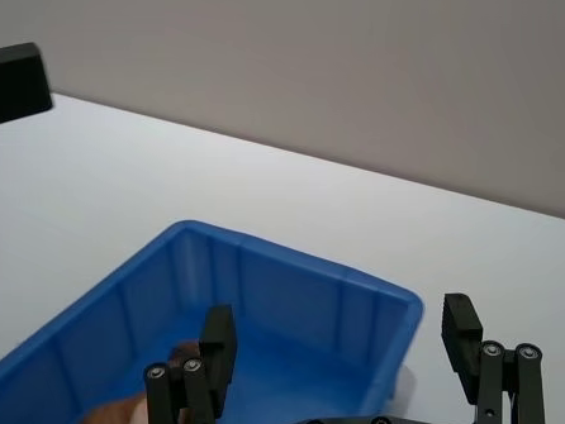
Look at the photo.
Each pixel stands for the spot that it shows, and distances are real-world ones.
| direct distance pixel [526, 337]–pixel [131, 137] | 19.1 inches. |
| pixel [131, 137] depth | 24.5 inches. |
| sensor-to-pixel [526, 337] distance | 14.3 inches. |
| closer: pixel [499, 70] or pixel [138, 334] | Pixel [138, 334]. |
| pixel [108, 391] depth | 12.8 inches. |
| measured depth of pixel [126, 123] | 25.9 inches. |
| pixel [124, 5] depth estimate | 24.2 inches. |
